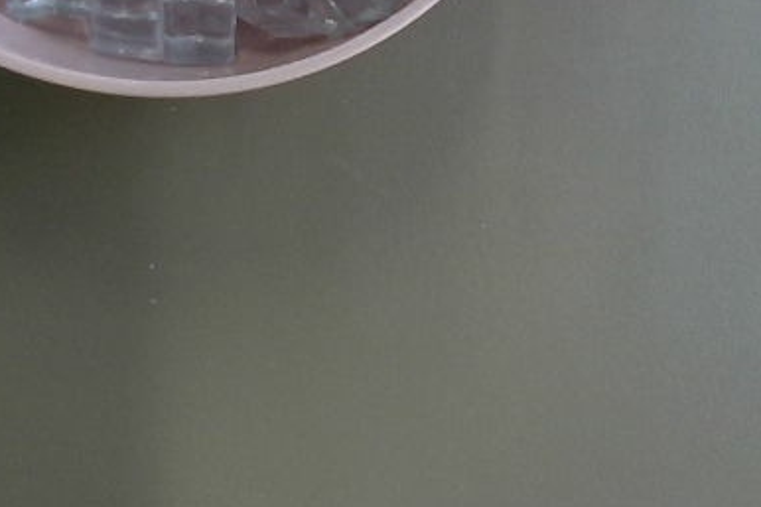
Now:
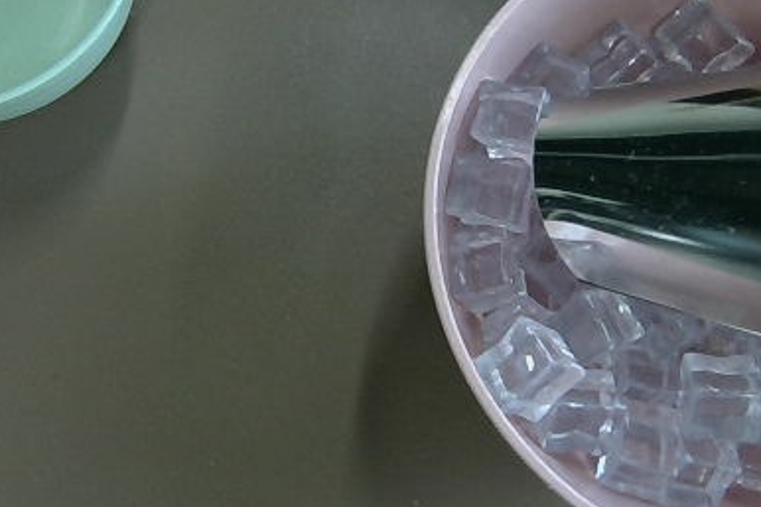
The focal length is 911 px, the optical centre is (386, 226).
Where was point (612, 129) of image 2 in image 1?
out of view
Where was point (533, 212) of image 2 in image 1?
out of view
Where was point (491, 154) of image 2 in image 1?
out of view
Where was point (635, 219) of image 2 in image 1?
out of view
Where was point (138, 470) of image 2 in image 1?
out of view
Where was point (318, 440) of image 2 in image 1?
out of view
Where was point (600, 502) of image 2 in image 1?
[47, 53]
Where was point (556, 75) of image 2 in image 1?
out of view
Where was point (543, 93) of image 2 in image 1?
out of view
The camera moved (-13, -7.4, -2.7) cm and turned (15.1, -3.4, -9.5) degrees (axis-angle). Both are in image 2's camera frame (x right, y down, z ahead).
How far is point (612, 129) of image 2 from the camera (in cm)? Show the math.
Same point in image 1: out of view, so can't triangulate
Depth ≈ 27.5 cm
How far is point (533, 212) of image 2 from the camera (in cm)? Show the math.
Same point in image 1: out of view, so can't triangulate
Depth ≈ 28.6 cm
